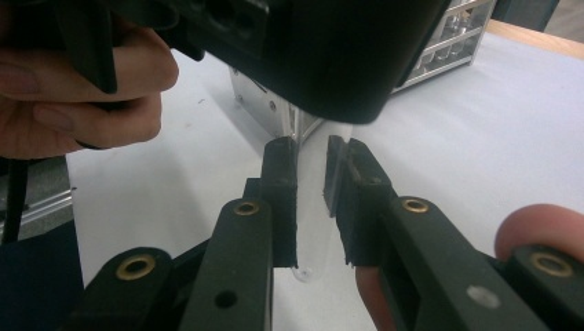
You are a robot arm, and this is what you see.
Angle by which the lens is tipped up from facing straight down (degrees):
45 degrees
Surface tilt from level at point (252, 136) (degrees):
0 degrees
